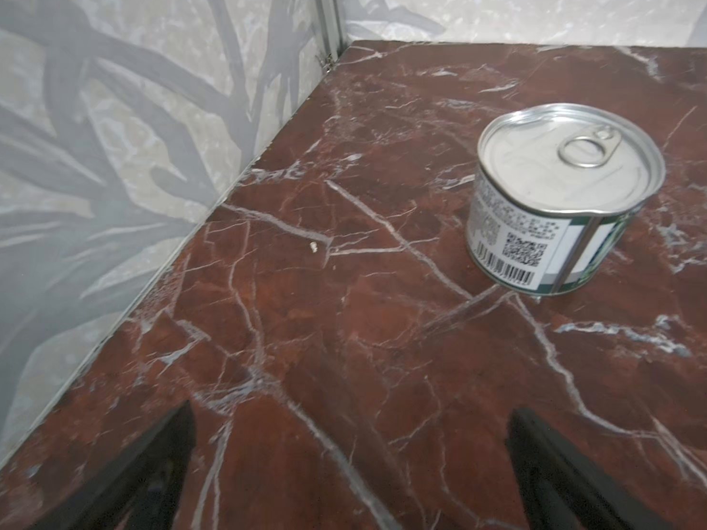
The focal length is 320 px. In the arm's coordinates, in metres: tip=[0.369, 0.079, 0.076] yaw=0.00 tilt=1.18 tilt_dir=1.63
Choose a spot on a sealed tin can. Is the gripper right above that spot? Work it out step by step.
Sealed tin can: pixel (563, 194)
Spot straight below the gripper: (369, 466)
Gap right in the image: about 0.097 m
Gap up in the image: about 0.083 m
Image right, in the arm's axes = (cos(yaw), sin(yaw)) = (cos(0.00), sin(0.00)) = (1.000, 0.000)
Image up, in the arm's axes = (-sin(yaw), cos(yaw)) = (0.000, 1.000)
Move = gap right * image right + gap up * image up = 0.097 * (1.000, 0.000) + 0.083 * (0.000, 1.000) = (0.097, 0.083) m
New position = tip + move = (0.369, 0.079) + (0.097, 0.083) = (0.466, 0.162) m
Length of the move = sqrt(0.097^2 + 0.083^2) = 0.128 m
Lined up (within 0.02 m)? 0.128 >= 0.02, so no
